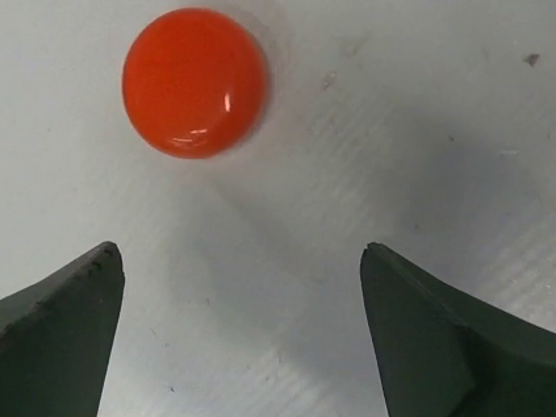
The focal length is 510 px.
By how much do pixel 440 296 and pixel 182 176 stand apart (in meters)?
0.106

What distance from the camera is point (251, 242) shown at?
0.581 ft

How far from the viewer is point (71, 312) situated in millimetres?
104

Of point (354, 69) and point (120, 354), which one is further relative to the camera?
point (120, 354)

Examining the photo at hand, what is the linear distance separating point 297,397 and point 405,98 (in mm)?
105

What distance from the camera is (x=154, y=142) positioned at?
16.7 cm

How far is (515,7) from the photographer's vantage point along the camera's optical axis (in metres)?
0.154

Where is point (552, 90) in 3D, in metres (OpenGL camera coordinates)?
(0.080, 0.035, -0.153)

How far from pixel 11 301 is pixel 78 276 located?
1.7cm

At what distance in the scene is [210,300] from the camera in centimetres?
18.2

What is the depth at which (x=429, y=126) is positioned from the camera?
16.1 centimetres

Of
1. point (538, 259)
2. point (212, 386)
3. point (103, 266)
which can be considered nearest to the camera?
point (103, 266)

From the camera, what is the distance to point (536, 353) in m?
0.077

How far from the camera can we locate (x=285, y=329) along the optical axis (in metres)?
0.175

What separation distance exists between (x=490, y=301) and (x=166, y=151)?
4.43 inches

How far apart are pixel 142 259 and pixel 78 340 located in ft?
0.259

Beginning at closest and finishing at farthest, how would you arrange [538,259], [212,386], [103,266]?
[103,266] < [538,259] < [212,386]

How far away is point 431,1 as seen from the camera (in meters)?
0.160

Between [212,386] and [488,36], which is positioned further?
[212,386]

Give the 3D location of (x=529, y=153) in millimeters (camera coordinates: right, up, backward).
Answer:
(74, 16, -155)

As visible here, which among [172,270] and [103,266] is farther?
[172,270]

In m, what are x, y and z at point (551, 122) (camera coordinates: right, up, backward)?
(0.080, 0.025, -0.153)
